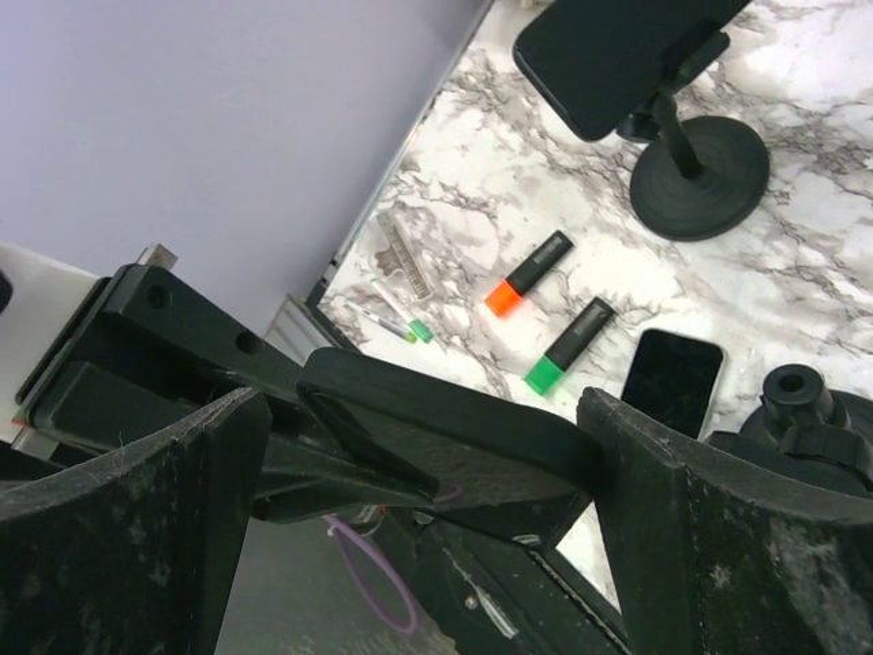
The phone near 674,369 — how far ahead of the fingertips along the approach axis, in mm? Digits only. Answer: 179
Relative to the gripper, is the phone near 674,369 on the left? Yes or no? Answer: No.
